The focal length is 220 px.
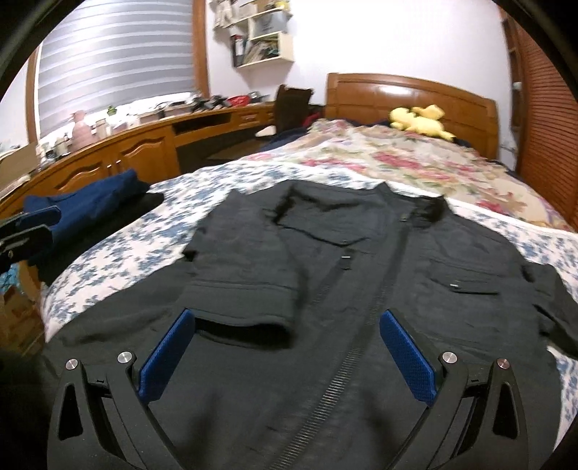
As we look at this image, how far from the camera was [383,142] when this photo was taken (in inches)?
45.50

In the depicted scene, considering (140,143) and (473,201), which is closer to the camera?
(473,201)

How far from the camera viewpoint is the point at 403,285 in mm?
287

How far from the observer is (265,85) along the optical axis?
171.6 centimetres

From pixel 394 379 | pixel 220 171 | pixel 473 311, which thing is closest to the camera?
pixel 394 379

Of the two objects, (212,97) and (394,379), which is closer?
(394,379)

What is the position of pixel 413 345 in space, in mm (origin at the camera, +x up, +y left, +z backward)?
(-42, -52, -76)

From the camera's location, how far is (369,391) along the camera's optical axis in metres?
0.161

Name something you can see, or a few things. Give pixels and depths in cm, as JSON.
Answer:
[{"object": "jacket", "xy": [361, 289], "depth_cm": 28.5}, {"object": "wooden desk", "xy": [119, 152], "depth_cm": 75.8}, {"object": "zip", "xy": [347, 362], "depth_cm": 19.3}]

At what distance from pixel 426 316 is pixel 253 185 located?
55.1 centimetres

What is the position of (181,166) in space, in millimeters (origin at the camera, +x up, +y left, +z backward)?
(469, 639, -1165)

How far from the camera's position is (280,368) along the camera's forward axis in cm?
19.0

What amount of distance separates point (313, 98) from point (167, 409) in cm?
205.6

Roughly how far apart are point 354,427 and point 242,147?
1.588 m

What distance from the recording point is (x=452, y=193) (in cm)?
60.0

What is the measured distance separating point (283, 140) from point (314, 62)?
3.325 ft

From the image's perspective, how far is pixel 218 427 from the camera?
0.134 m

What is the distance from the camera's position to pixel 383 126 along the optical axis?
128.2 centimetres
